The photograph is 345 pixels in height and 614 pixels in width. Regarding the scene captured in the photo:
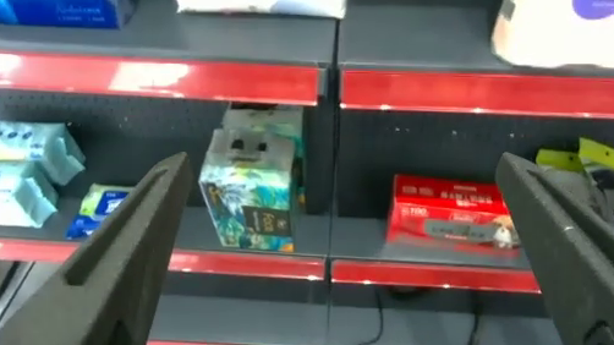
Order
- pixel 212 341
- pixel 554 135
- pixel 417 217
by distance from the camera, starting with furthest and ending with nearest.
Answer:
pixel 212 341 > pixel 554 135 > pixel 417 217

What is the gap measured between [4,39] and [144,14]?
0.491 ft

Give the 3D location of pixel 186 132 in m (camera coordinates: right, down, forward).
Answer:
(-0.265, -0.087, 0.893)

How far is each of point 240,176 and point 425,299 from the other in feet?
2.271

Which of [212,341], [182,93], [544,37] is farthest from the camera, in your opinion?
[212,341]

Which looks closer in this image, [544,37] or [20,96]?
[544,37]

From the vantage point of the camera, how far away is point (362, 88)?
423mm

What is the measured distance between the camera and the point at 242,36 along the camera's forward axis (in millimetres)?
452

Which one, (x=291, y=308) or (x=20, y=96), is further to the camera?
(x=291, y=308)

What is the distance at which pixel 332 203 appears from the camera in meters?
0.791

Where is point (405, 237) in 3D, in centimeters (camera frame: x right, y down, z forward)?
(18.1, 12.0, 72.2)

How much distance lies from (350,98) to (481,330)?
84.4 centimetres

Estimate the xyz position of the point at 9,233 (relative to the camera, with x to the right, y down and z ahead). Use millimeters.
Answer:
(-551, 113, 746)

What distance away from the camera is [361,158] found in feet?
2.836

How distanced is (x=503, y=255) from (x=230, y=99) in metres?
0.569

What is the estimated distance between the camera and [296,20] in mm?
478

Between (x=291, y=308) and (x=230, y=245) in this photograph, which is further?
(x=291, y=308)

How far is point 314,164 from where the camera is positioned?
2.800 feet

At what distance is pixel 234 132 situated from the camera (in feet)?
2.134

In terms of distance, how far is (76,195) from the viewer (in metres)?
0.810

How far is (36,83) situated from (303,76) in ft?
0.978

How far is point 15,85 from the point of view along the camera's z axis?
45.2cm

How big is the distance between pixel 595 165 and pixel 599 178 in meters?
0.040
